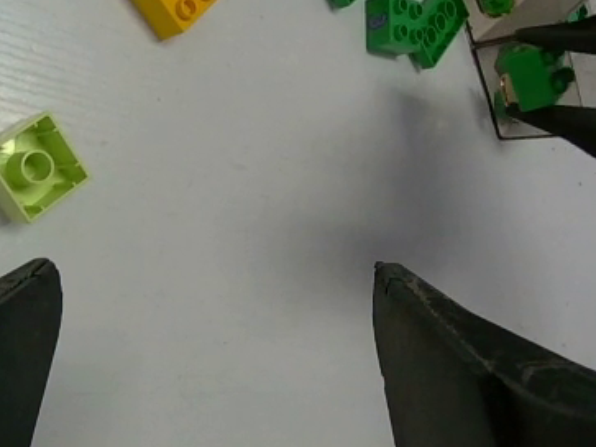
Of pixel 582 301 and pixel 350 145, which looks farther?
pixel 582 301

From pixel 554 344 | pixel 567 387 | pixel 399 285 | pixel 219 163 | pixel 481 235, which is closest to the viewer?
pixel 567 387

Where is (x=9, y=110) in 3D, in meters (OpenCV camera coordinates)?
(-0.117, -0.046, 0.250)

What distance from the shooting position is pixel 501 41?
0.475 m

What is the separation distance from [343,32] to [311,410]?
22.4 cm

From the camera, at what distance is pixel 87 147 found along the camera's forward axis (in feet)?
0.900

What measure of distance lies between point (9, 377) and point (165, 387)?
19.8 cm

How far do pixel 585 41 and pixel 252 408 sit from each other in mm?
250

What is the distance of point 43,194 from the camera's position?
9.79 inches

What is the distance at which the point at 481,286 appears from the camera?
1.648 feet

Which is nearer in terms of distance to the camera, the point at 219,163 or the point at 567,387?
the point at 567,387

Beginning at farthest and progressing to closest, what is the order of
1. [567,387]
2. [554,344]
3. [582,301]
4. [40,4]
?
[582,301] → [554,344] → [40,4] → [567,387]

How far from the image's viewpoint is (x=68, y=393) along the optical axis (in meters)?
0.270

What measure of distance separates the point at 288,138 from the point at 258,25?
0.063m

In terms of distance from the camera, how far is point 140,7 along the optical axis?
0.287m

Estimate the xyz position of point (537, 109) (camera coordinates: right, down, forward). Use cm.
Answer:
(13.1, -6.3, 36.6)

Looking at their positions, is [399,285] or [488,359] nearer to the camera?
[488,359]

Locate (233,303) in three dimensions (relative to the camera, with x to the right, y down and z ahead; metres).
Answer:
(-0.034, 0.041, 0.333)

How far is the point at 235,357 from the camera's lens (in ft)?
1.098

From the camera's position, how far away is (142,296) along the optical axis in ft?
0.966

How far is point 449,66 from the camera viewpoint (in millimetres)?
471

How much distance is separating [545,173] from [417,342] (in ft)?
1.652
